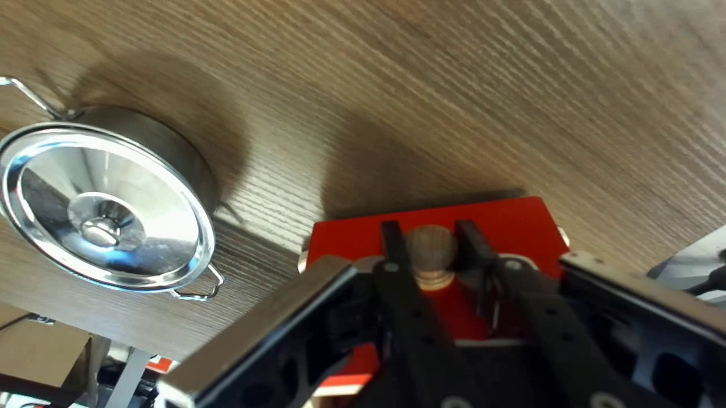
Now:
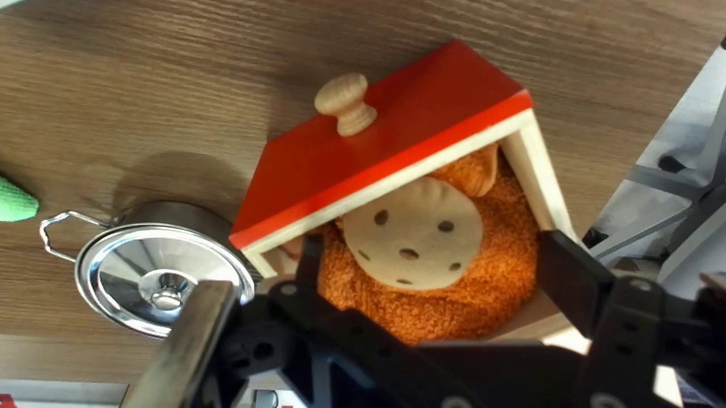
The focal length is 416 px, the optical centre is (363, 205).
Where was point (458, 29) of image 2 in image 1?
[568, 56]
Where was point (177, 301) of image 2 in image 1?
[112, 239]
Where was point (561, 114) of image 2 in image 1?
[617, 191]
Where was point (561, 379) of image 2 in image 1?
on the gripper
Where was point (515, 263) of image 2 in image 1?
hidden
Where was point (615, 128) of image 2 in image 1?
[658, 225]
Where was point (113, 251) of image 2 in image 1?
[54, 151]
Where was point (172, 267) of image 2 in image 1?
[121, 197]
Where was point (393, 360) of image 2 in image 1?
on the gripper
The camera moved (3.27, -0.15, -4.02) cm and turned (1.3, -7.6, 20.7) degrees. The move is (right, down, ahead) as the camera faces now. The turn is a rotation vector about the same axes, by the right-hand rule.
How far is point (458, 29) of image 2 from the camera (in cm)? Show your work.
In image 1: (568, 56)
Lens distortion: small
Corrected for the turn = (568, 56) rotated by (-1.3, 7.6, -20.7) degrees = (567, -20)
Shift in x = 567 - 458 = 109 px
Pixels from centre = 567 - 363 = 204 px
Depth = (focal length * move right - pixels from centre * move ahead) / shift = (416 * 3.27 - 204 * (-4.02)) / 109 = (1360.32 - (-820.08)) / 109 = 2180.4 / 109 = 20.0 cm
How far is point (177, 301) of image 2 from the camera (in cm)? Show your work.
In image 1: (112, 239)
Lens distortion: small
Corrected for the turn = (112, 239) rotated by (-1.3, 7.6, -20.7) degrees = (208, 318)
Shift in x = 208 - 177 = 31 px
Pixels from centre = 208 - 363 = -155 px
Depth = (focal length * move right - pixels from centre * move ahead) / shift = (416 * 3.27 - (-155) * (-4.02)) / 31 = (1360.32 - 623.1) / 31 = 737.22 / 31 = 23.8 cm
